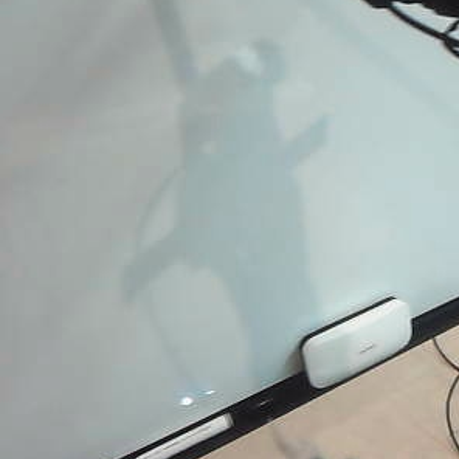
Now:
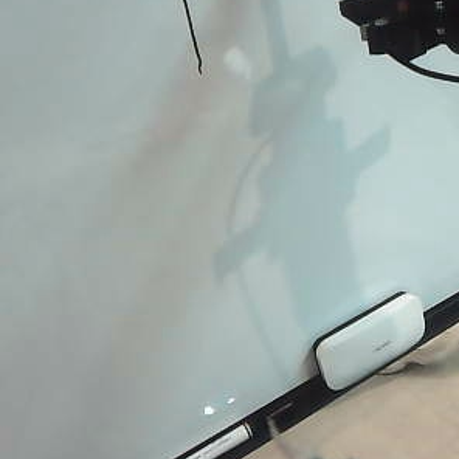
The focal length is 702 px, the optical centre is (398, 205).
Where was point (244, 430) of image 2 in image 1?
[224, 420]
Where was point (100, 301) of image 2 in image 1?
[95, 281]
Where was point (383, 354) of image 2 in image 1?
[369, 356]
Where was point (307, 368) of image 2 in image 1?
[292, 365]
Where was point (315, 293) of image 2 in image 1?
[305, 292]
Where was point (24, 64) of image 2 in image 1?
[44, 44]
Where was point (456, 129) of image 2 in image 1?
[457, 143]
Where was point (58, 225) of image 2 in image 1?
[61, 203]
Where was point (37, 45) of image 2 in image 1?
[59, 27]
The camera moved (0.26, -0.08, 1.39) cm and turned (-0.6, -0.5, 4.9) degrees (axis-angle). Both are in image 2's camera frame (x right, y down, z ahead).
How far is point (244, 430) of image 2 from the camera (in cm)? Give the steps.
Match in image 1: (224, 420)
Lens distortion: small
Without the rotation = (224, 420) rotated by (0.6, 0.5, -4.9) degrees = (250, 425)
Shift in x = 250 − 244 = 6 px, too small to triangulate
Depth ≈ 70.9 cm
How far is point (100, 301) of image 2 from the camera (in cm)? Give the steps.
Match in image 1: (95, 281)
Lens distortion: small
Without the rotation = (95, 281) rotated by (0.6, 0.5, -4.9) degrees = (110, 299)
Shift in x = 110 − 100 = 10 px
Pixels from centre = 110 − 398 = -288 px
Depth = (focal length × move right − pixels from centre × move ahead) ÷ shift = (702 × 0.26 − (-288) × 1.39) ÷ 10 = (182.52 − (-400.32)) ÷ 10 = 582.84 ÷ 10 = 58.3 cm
